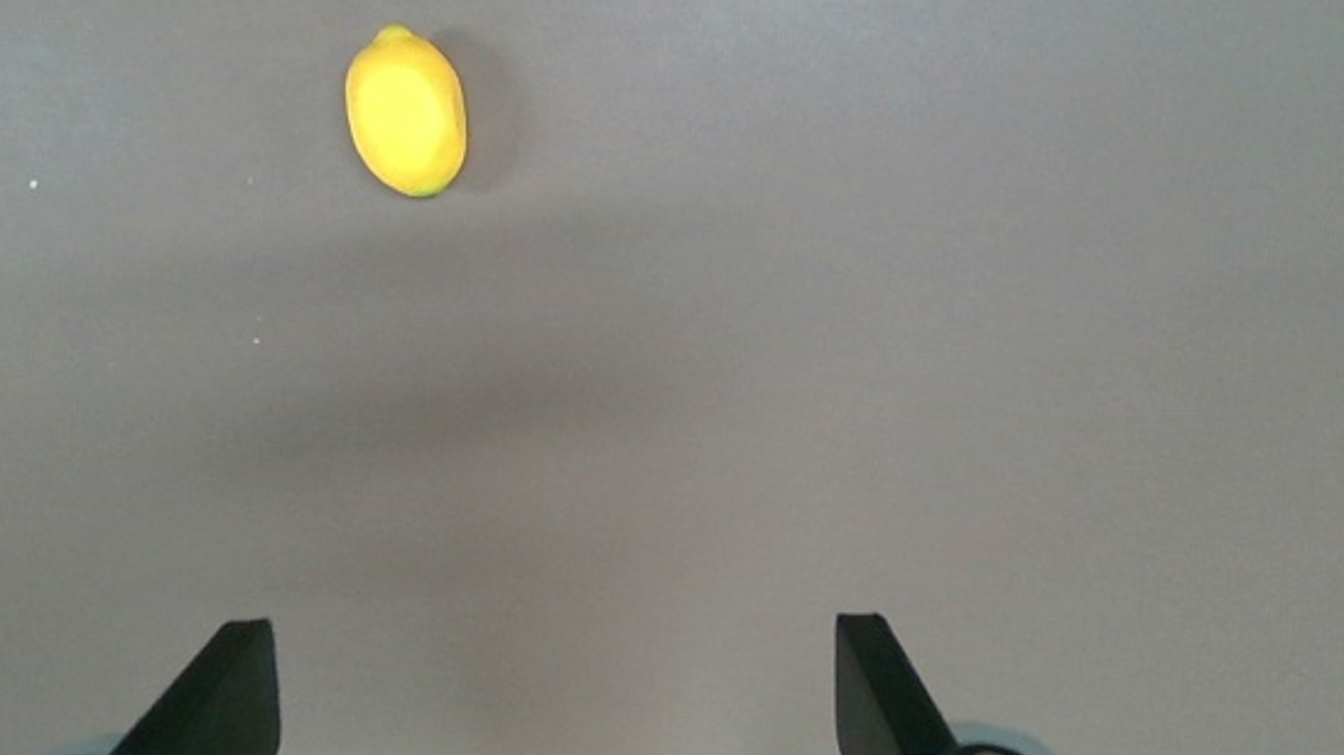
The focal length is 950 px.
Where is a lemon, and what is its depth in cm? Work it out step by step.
Pixel: (403, 87)
Endpoints: (405, 28), (405, 194)
Span in the image = 194 - 28 = 166 px
True span ~ 8.8 cm
Depth = focal length * true span / span in the image = 950 * 8.8 / 166 = 50.4 cm
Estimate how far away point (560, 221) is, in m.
0.556
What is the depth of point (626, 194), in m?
0.551
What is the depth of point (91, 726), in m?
0.645
